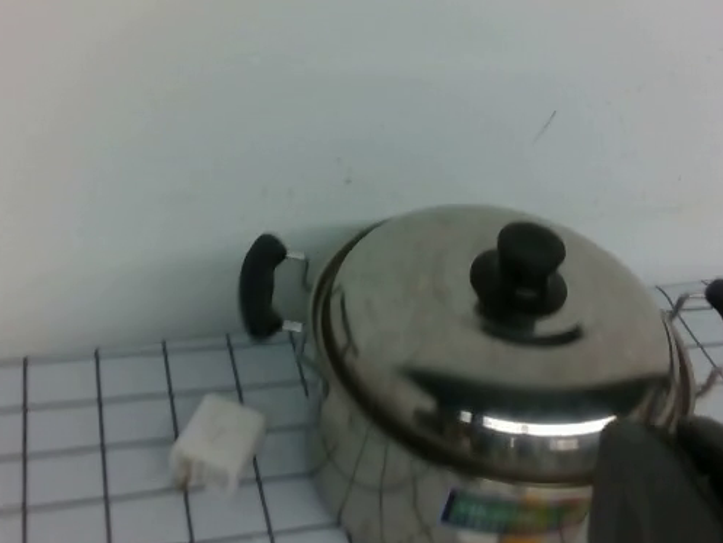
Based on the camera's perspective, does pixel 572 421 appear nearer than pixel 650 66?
Yes

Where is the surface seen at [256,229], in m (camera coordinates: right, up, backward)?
(-0.072, 0.029, -0.601)

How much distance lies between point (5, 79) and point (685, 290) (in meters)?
0.57

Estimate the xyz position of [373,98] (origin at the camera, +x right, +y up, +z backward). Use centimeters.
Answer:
(0.7, 11.1, -55.9)

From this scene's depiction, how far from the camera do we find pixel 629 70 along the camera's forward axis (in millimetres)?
603

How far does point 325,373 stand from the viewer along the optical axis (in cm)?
48.3

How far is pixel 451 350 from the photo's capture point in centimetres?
47.0

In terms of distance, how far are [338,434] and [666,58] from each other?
1.120ft

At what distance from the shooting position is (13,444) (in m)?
0.57

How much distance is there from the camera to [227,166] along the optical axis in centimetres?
56.1

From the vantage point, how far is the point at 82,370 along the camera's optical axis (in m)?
0.62

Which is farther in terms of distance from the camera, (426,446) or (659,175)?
(659,175)

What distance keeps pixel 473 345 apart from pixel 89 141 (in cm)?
25.6

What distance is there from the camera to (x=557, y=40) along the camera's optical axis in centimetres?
57.0

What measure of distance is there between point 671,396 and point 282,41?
29.6cm

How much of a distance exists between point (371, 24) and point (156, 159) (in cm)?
15.6

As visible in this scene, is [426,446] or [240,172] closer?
[426,446]

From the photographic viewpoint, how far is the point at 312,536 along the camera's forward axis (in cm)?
55.0

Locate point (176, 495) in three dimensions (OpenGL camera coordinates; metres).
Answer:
(-0.117, -0.142, -0.555)

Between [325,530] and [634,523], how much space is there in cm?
48.3

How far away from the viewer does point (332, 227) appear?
62.0cm
